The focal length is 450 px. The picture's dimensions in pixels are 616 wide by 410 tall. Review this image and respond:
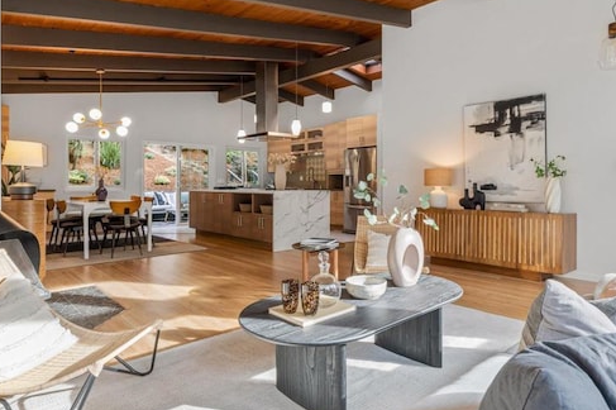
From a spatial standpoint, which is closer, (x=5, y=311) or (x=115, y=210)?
(x=5, y=311)

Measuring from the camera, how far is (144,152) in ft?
32.5

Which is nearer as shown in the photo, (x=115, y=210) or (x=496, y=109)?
(x=496, y=109)

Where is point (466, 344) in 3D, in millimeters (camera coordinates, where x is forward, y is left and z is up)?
(2889, -1024, -901)

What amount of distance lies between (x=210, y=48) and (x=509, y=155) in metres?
4.59

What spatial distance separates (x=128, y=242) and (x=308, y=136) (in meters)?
4.80

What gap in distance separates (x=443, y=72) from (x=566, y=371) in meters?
5.41

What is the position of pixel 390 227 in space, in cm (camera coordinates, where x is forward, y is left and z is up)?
(409, -76, -20)

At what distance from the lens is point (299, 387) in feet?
7.22

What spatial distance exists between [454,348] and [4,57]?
23.6 feet

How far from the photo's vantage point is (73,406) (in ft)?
5.75

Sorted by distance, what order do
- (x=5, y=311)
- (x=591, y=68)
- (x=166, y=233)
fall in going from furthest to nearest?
1. (x=166, y=233)
2. (x=591, y=68)
3. (x=5, y=311)

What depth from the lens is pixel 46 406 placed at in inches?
87.3

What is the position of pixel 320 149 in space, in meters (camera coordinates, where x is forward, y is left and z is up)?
(10.16, -0.30, 1.26)

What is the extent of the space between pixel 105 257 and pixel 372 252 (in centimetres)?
410

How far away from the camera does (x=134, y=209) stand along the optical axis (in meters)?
6.44

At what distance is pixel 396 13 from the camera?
5755 mm

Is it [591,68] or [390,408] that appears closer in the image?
[390,408]

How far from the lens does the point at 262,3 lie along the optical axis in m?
4.74

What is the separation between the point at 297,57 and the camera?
7.74m

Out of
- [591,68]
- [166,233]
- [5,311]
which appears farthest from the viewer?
[166,233]

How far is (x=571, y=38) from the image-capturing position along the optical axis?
4.44 m

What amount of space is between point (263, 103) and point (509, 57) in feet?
14.2
